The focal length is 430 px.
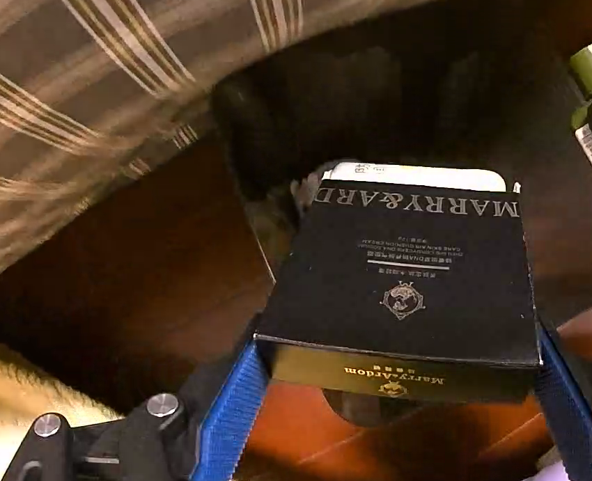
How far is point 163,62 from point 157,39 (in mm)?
15

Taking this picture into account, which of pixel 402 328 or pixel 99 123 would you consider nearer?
pixel 402 328

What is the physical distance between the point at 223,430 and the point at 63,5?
9.4cm

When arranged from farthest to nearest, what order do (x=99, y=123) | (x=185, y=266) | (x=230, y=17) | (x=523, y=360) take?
(x=185, y=266) → (x=99, y=123) → (x=230, y=17) → (x=523, y=360)

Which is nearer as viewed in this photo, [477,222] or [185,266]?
[477,222]

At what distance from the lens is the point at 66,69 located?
0.315ft

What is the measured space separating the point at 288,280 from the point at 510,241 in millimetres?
64

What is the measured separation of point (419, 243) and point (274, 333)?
49mm

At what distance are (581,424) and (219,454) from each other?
0.070 meters

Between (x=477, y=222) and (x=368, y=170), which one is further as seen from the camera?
(x=368, y=170)

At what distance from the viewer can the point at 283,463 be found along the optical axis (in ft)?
1.367

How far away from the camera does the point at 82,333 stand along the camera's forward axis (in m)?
0.414

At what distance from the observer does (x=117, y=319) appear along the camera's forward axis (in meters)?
0.411

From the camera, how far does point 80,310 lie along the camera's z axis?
0.415 meters

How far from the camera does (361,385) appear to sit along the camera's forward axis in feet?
0.332

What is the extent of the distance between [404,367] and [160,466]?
0.058 metres

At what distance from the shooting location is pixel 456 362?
8.8 centimetres

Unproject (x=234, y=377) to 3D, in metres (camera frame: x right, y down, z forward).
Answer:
(-0.015, 0.030, 0.091)

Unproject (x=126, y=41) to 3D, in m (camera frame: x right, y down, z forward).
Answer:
(-0.048, -0.051, 0.100)

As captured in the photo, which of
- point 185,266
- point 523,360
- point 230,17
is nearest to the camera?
point 523,360

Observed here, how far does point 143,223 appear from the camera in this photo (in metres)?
0.410

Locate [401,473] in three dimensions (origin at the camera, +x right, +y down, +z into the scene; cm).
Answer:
(10.0, 25.6, 40.9)

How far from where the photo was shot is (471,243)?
11.5 cm
